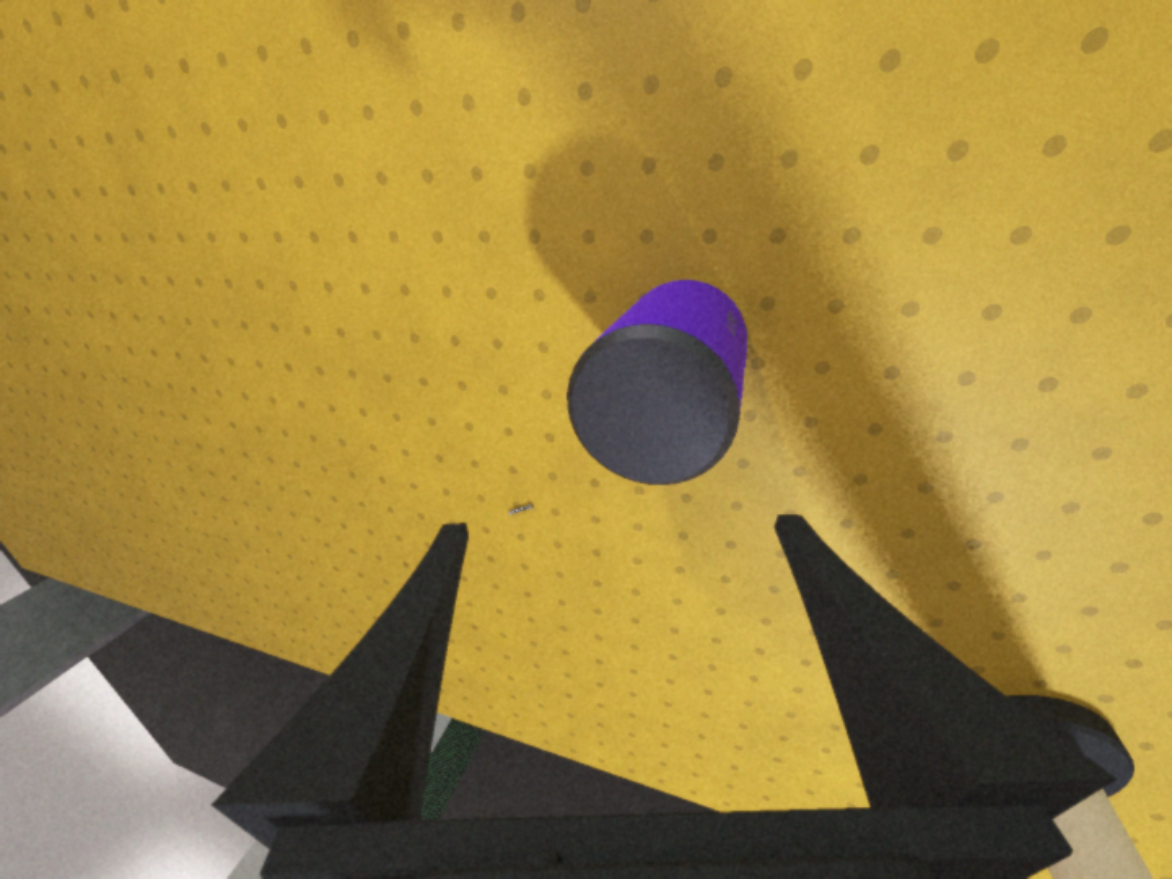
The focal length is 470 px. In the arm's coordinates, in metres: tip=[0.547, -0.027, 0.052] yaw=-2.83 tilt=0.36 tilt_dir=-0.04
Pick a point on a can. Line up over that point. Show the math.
Can: at (663, 384)
Going straight down, the gripper lands at: (667, 414)
Error right in the image: about -0.003 m
Error up in the image: about 0.013 m
Image right, in the arm's axes = (cos(yaw), sin(yaw)) = (cos(-2.83), sin(-2.83)) = (-0.952, -0.307)
Image up, in the arm's axes = (-sin(yaw), cos(yaw)) = (0.307, -0.952)
Move = error right * image right + error up * image up = -0.003 * (-0.952, -0.307) + 0.013 * (0.307, -0.952) = (0.007, -0.011) m
Target = tip + move = (0.547, -0.027) + (0.007, -0.011) = (0.554, -0.038) m
Length of the move = sqrt(0.007^2 + (-0.011)^2) = 0.013 m
Lined up to begin with (within 0.02 m)? 0.013 < 0.02, so yes
